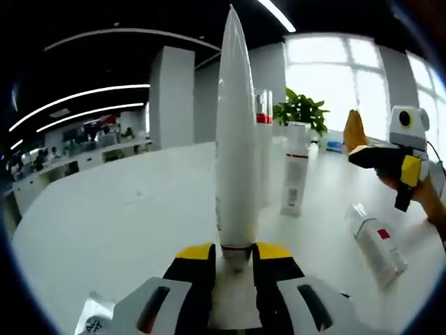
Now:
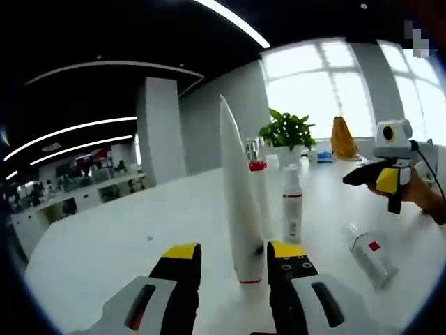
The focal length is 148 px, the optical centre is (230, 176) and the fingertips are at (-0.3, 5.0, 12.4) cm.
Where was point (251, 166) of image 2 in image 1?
[256, 117]
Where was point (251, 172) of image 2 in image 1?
[256, 124]
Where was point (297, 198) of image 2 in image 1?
[303, 161]
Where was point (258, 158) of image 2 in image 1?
[263, 110]
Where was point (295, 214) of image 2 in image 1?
[297, 182]
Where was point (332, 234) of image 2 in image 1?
[335, 216]
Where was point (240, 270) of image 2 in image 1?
[225, 233]
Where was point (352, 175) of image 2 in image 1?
[361, 156]
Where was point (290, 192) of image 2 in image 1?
[296, 152]
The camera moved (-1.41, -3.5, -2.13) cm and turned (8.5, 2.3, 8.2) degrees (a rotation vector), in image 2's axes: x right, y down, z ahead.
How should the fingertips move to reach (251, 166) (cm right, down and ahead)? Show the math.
In image 1: (256, 117)
Lens distortion: too large to triangulate
Depth by eye: about 21.1 cm
Right of the camera = (x - centre x) * depth / focal length = (251 - 230) * 21.1 / 148 = 3.0 cm
Down from the camera = (y - centre y) * depth / focal length = (166 - 176) * 21.1 / 148 = -1.4 cm
Offset = (right, down, depth) - fingertips = (3.0, -1.4, 21.1) - (-0.3, 5.0, 12.4) = (3.3, -6.4, 8.7) cm
Would the fingertips close on that exact spot? no
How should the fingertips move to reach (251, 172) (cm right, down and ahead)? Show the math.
In image 1: (256, 124)
Lens distortion: too large to triangulate
Depth by eye: about 21.2 cm
Right of the camera = (x - centre x) * depth / focal length = (251 - 230) * 21.2 / 148 = 3.0 cm
Down from the camera = (y - centre y) * depth / focal length = (172 - 176) * 21.2 / 148 = -0.6 cm
Offset = (right, down, depth) - fingertips = (3.0, -0.6, 21.2) - (-0.3, 5.0, 12.4) = (3.3, -5.6, 8.8) cm
Would the fingertips close on that exact spot? no
